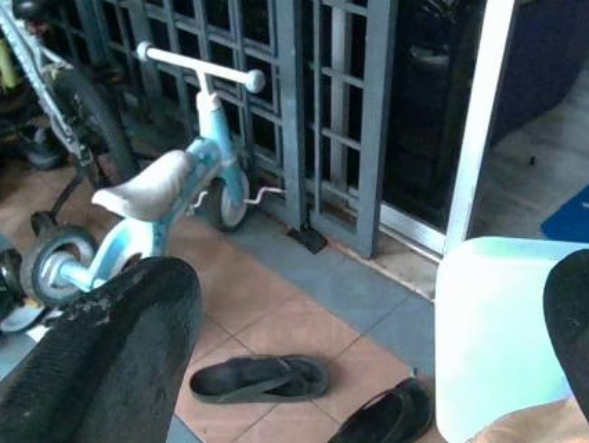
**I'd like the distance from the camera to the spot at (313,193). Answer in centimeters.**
roughly 131.6 cm

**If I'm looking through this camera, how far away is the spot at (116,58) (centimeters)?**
roughly 163.4 cm

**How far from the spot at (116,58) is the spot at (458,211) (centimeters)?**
roughly 106.1 cm

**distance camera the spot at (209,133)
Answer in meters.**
roughly 1.213 m

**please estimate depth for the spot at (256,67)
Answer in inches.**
roughly 49.5 in

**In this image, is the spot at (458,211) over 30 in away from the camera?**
yes

